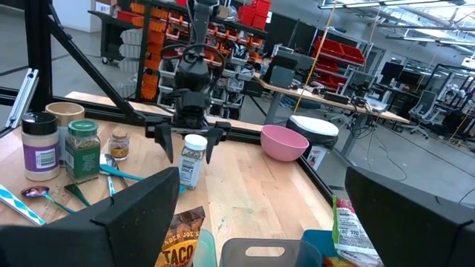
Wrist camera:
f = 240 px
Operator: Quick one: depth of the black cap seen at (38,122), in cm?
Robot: About 37.4cm
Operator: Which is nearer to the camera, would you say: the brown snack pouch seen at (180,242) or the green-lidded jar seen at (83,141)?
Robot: The brown snack pouch
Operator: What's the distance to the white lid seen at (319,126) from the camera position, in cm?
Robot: About 209.7cm
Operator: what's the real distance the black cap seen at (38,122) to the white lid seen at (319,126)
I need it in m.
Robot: About 2.002m
